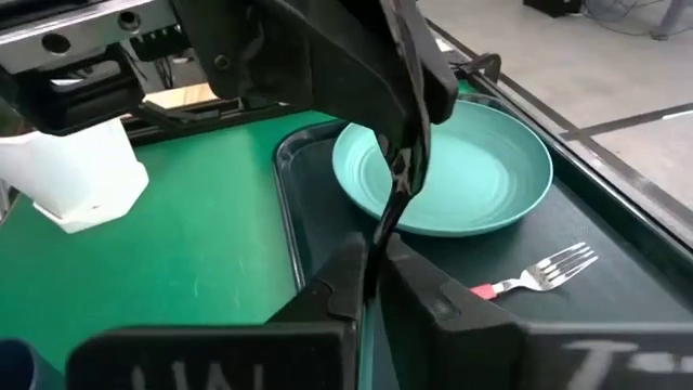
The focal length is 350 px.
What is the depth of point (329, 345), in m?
0.034
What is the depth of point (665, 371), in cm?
3.6
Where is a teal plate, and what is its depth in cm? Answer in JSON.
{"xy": [487, 184], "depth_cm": 41.9}
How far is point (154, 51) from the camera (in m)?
0.108
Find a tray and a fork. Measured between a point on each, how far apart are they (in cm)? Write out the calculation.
Tray: pixel (631, 288), depth ~ 31.4 cm
Fork: pixel (545, 275), depth ~ 33.2 cm
Gap in the image plane ~ 7.0 cm
Depth gap = 33.2 - 31.4 = 1.8 cm
Distance = sqrt(gap in the image plane**2 + depth gap**2) = sqrt(7.0**2 + 1.8**2) = 7.2 cm
